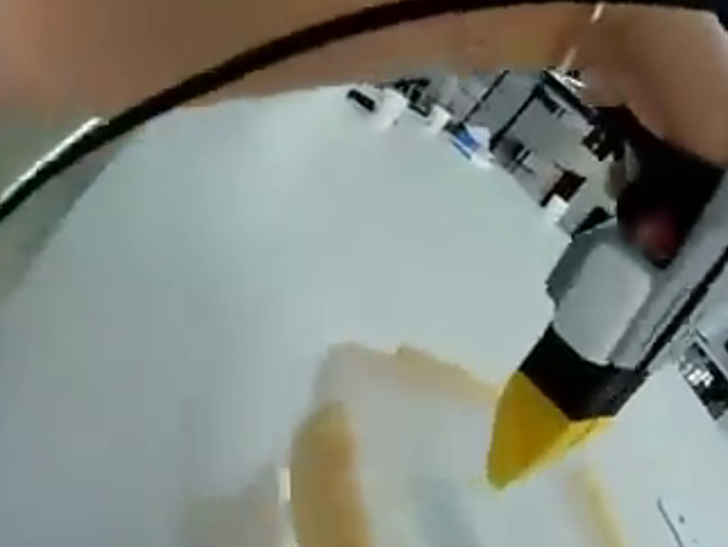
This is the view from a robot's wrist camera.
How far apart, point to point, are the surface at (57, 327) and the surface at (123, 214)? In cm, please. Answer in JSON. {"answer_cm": 12.5}
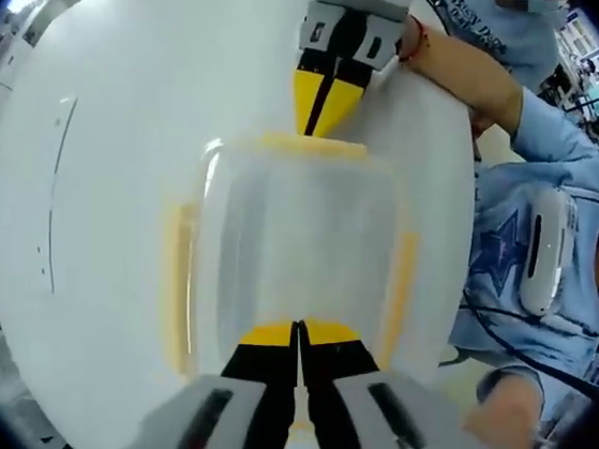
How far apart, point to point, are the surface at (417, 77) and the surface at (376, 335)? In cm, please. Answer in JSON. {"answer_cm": 30.0}
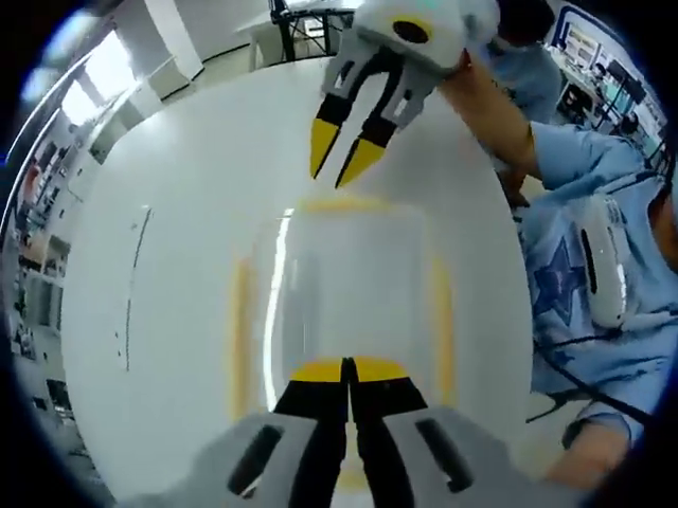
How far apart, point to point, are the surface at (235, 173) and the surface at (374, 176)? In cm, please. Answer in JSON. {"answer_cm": 19.5}
